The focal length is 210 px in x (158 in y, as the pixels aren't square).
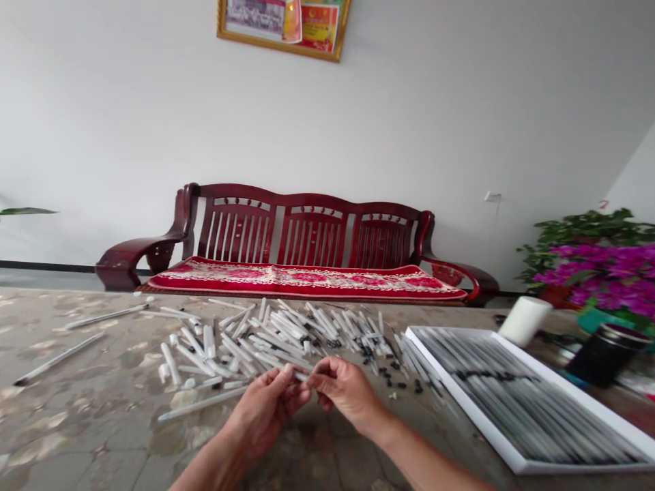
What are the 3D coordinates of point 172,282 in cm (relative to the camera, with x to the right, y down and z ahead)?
(-67.3, 21.2, 88.6)

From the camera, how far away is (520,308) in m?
0.616

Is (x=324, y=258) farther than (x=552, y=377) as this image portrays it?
Yes

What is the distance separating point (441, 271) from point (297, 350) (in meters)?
1.278

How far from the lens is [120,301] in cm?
53.5

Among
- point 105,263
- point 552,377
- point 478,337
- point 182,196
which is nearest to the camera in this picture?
point 552,377

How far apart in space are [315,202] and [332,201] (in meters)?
0.115

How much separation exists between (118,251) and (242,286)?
53.3cm

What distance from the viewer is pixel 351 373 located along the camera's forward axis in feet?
1.074

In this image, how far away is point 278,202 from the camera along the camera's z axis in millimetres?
1380

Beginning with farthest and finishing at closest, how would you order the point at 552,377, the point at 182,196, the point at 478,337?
the point at 182,196, the point at 478,337, the point at 552,377

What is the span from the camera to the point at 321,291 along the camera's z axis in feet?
3.344

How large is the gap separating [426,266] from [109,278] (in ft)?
5.784

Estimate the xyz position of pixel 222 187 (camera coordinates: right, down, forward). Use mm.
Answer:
(-661, -482, 1290)

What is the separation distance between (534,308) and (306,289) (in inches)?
29.65

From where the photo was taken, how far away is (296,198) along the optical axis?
139.4 cm

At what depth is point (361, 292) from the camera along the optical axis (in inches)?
42.05

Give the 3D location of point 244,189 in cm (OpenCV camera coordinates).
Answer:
(-53.2, -48.3, 133.2)

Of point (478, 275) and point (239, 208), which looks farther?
point (239, 208)

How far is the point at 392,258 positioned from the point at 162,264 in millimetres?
1447

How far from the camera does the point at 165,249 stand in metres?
1.076

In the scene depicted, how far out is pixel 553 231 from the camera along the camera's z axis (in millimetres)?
1845

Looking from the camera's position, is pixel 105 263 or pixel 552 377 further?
pixel 105 263
